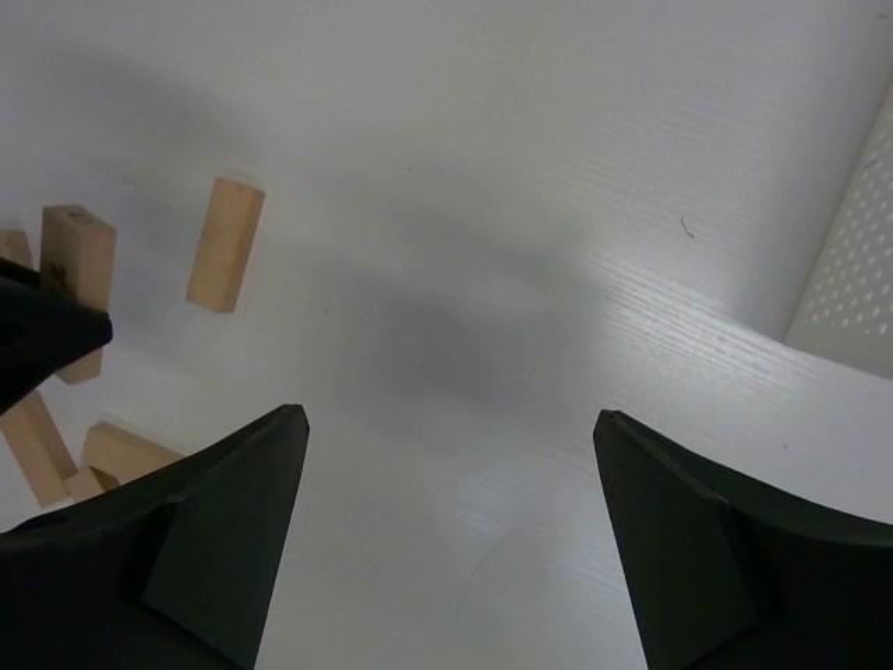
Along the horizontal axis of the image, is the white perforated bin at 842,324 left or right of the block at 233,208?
Right
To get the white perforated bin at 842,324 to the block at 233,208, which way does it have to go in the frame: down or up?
Up
